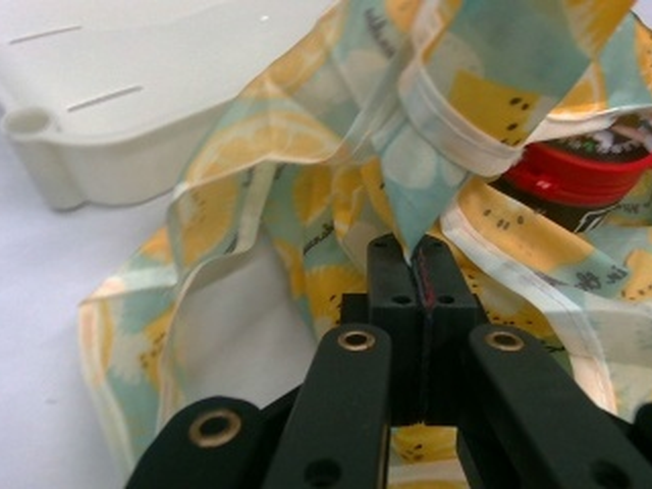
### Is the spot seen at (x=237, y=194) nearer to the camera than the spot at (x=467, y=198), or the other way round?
The spot at (x=467, y=198)

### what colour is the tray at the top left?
The tray is white.

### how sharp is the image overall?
Slightly soft and grainy

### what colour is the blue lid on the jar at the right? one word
Red

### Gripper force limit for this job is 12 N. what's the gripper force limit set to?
The gripper force limit is 12 N.

